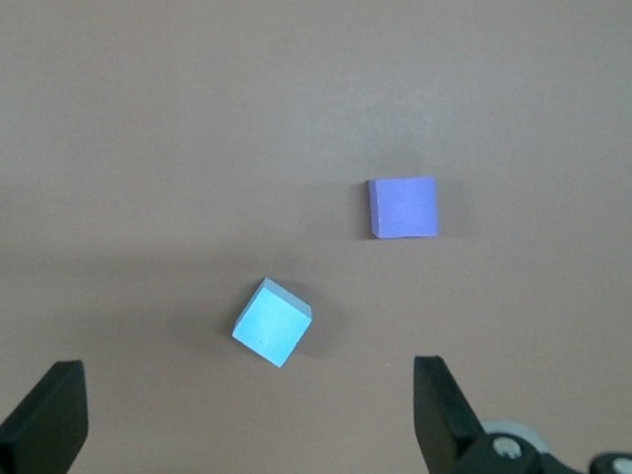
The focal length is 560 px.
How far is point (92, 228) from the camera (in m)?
0.624
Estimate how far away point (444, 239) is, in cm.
62.0
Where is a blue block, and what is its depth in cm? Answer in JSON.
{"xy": [275, 317], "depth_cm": 56.1}
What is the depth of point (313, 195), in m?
0.622
